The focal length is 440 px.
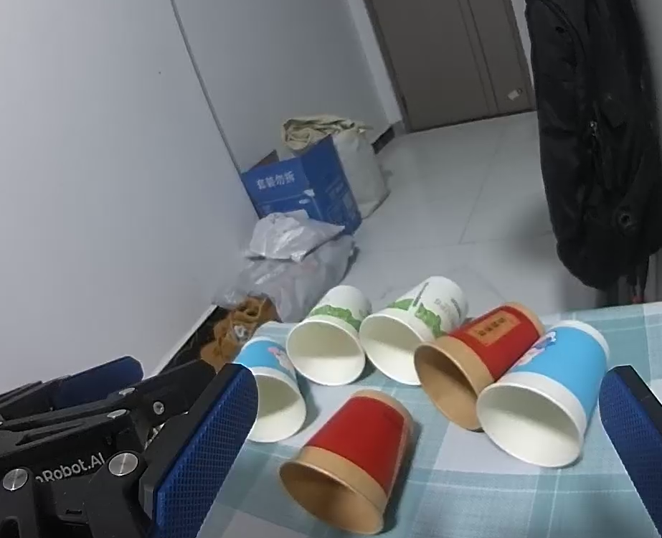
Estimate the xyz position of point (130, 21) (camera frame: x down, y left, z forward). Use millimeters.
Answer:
(-729, 663, 1116)

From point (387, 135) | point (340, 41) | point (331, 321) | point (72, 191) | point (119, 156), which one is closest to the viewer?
point (331, 321)

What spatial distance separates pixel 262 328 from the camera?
0.505m

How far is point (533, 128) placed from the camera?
190.8cm

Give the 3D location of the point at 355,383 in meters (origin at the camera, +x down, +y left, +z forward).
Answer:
(0.097, -0.019, 0.370)

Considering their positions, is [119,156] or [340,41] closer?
[119,156]

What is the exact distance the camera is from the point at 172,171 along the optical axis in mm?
1286

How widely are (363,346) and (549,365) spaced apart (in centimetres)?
16.6

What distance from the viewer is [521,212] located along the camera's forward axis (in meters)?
1.295

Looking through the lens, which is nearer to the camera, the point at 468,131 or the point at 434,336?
the point at 434,336

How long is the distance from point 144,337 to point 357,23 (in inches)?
79.96

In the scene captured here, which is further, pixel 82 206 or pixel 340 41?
pixel 340 41

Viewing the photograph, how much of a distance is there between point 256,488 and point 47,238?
37.23 inches

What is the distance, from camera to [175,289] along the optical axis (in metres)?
1.281

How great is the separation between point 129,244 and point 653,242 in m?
1.204

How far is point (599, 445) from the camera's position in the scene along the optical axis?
218 mm

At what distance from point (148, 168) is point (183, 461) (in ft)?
4.223

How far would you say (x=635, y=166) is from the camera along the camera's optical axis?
0.396m

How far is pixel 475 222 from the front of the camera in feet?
4.472

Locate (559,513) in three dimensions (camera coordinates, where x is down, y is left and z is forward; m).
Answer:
(0.141, -0.119, 0.197)

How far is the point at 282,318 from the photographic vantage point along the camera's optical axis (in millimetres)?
1200

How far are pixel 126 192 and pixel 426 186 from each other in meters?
1.161

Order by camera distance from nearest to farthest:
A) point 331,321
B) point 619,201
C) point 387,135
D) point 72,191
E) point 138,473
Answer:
1. point 138,473
2. point 331,321
3. point 619,201
4. point 72,191
5. point 387,135
